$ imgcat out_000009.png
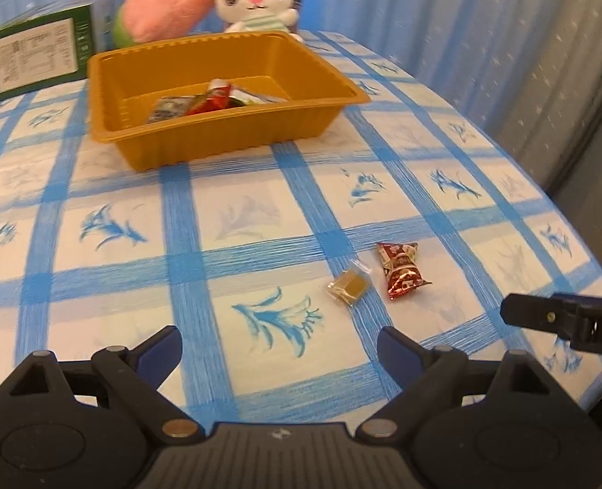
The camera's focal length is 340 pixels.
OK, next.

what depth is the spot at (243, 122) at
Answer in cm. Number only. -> 29.2
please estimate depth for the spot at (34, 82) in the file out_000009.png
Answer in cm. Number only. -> 37.2
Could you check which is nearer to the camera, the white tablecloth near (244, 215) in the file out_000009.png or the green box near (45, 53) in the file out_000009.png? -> white tablecloth
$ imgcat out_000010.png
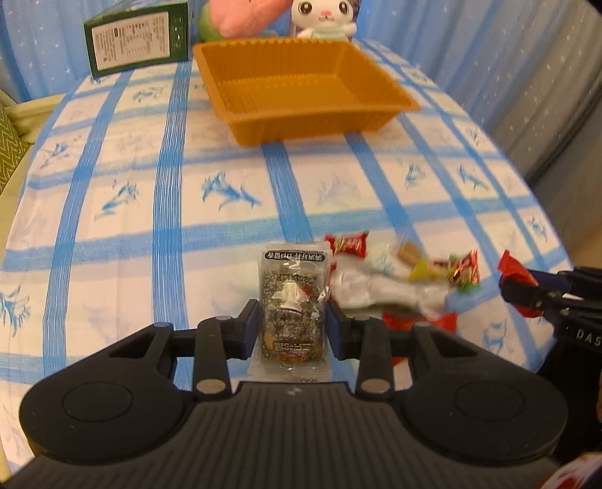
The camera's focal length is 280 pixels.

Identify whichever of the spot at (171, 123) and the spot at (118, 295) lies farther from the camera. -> spot at (171, 123)
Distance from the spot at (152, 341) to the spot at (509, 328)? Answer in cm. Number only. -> 33.4
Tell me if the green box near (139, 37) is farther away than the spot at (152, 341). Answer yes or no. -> yes
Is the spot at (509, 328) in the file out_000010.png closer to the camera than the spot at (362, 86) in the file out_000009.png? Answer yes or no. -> yes
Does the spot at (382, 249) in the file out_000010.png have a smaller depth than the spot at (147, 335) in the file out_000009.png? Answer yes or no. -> no
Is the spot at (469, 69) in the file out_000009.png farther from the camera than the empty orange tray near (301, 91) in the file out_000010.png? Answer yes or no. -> yes
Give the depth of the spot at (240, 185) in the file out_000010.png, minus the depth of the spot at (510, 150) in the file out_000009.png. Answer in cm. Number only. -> -80.7
